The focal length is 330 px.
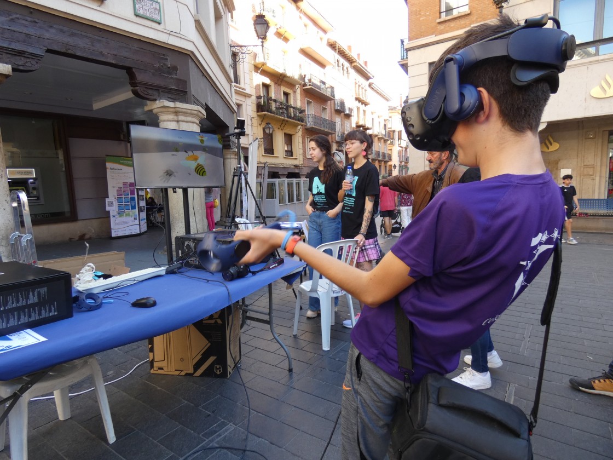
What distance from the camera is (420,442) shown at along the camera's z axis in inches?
30.7

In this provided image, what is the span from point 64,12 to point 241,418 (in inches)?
213

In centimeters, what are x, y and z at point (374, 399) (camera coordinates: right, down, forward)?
(21, 53, 103)

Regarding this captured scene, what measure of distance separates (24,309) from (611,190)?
15.6 meters

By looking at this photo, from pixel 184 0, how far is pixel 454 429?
704 centimetres

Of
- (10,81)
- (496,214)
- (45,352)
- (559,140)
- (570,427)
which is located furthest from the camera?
(559,140)

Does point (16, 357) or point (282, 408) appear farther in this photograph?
point (282, 408)

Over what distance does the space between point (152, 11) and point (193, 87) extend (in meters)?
1.25

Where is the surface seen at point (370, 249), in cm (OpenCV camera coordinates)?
(70, 22, 362)

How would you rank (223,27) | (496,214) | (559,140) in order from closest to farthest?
(496,214) < (223,27) < (559,140)

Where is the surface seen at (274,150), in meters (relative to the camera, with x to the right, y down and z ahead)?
(-2.18, -5.40, 22.58)

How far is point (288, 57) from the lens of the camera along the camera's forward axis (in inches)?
901

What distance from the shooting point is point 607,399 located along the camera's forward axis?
7.88 feet

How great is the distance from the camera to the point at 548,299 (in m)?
1.06

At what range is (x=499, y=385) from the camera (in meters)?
2.59

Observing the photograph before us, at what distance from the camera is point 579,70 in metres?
10.2

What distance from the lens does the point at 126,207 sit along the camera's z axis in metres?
10.2

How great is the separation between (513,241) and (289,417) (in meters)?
2.07

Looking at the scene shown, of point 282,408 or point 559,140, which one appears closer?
point 282,408

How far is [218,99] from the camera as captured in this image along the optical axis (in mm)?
8805

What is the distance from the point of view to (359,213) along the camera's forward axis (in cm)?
369

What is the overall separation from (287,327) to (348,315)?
2.72 feet

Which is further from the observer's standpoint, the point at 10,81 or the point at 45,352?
the point at 10,81
